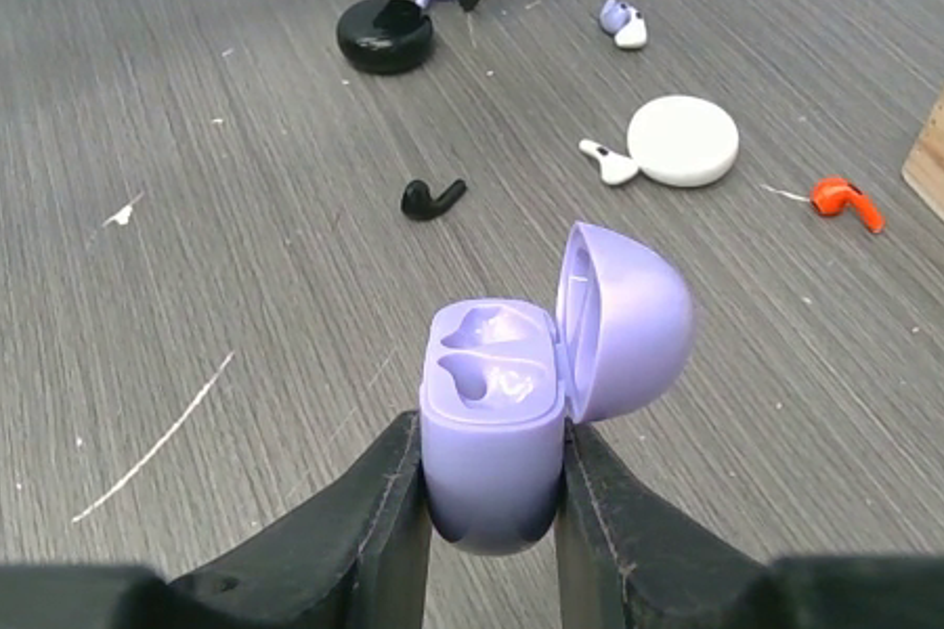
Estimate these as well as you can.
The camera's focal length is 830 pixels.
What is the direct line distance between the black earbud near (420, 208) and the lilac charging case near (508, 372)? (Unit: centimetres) 24.2
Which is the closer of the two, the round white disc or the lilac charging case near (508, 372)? lilac charging case
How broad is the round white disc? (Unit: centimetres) 4.8
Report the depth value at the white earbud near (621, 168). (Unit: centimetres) 36.2
